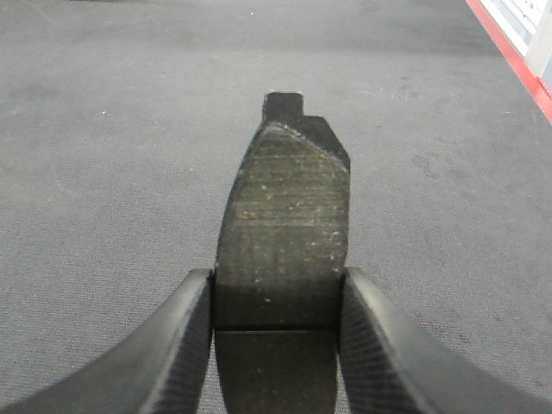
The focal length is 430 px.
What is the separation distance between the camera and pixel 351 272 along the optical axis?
0.113 meters

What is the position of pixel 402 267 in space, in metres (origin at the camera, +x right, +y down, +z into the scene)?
(0.119, 0.071, 0.403)

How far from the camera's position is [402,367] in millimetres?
72

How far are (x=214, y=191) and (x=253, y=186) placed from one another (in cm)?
36.8

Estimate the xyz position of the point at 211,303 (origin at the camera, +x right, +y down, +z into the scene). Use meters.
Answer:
(-0.017, 0.030, 0.115)

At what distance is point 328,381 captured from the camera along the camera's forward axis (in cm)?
12.6

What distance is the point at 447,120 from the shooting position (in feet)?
1.936

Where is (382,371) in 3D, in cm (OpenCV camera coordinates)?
(2.0, 3.4, 8.1)

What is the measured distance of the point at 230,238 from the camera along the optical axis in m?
0.116

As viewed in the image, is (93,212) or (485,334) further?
(93,212)

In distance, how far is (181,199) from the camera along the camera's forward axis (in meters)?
0.465

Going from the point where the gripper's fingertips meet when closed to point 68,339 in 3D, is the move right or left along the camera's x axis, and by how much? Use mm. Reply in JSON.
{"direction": "left", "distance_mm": 167}

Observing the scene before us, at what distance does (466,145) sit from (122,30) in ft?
2.066

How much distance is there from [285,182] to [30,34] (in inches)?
33.34

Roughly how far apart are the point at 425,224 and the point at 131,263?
11.62 inches

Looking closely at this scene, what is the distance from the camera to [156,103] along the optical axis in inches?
24.09

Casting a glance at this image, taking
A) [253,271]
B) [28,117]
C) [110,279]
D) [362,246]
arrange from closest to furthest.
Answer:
[253,271]
[110,279]
[362,246]
[28,117]

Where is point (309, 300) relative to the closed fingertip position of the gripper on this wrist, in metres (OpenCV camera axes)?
(0.009, 0.000, 0.000)

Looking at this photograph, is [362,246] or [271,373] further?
[362,246]

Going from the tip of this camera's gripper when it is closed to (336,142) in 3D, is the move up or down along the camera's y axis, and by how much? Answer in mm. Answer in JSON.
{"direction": "up", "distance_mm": 44}

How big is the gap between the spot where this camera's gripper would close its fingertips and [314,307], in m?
0.011

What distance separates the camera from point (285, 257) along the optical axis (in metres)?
0.118

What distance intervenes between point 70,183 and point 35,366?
0.705 ft

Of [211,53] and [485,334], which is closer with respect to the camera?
[485,334]

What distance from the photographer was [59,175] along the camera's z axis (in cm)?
49.2

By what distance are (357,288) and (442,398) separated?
0.139ft

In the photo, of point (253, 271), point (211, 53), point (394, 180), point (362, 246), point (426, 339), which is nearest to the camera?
point (426, 339)
